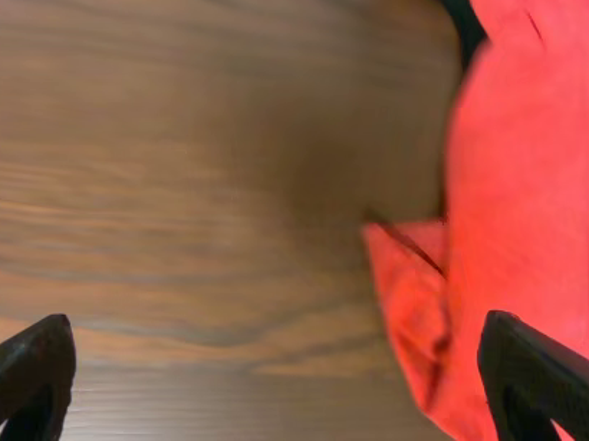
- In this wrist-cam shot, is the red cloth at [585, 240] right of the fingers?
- yep
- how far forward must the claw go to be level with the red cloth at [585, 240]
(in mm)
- 164 mm
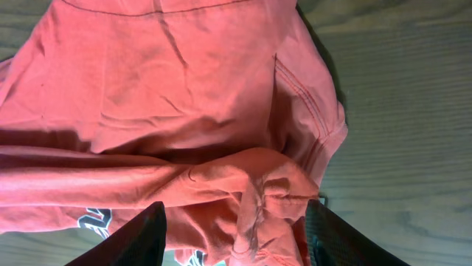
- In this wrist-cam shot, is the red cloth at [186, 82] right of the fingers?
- nope
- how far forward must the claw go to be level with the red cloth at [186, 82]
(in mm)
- 147 mm
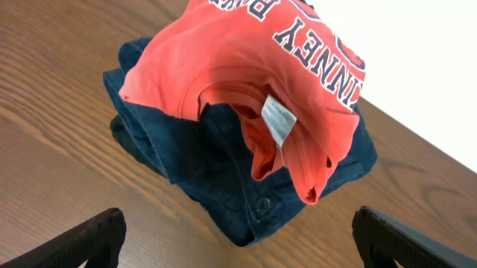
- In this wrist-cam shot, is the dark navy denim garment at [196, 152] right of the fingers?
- nope
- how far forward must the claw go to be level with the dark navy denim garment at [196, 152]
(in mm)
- 134 mm
